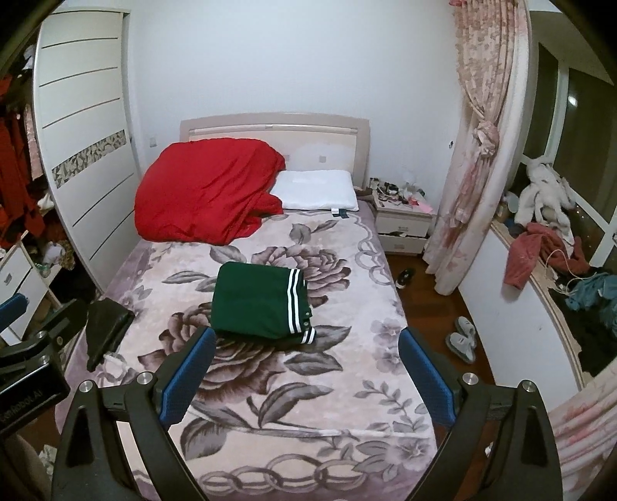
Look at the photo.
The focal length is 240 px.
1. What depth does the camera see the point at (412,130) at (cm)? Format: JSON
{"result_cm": 142.1}
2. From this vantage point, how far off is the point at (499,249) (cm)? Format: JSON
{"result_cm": 117.9}
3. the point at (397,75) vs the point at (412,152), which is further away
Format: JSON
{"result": "point at (412,152)"}
